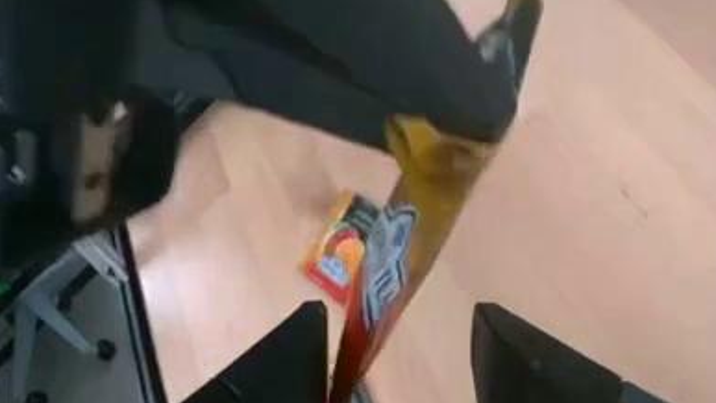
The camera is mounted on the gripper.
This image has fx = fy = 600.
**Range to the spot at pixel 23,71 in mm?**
around 107 millimeters

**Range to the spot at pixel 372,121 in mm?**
around 95 millimeters

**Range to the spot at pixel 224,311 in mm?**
around 511 millimeters

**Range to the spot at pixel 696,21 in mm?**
around 369 millimeters

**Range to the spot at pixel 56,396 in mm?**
around 1993 millimeters

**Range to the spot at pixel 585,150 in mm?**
around 381 millimeters

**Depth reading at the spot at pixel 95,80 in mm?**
around 109 millimeters

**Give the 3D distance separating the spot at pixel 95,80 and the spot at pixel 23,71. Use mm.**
around 12 millimeters

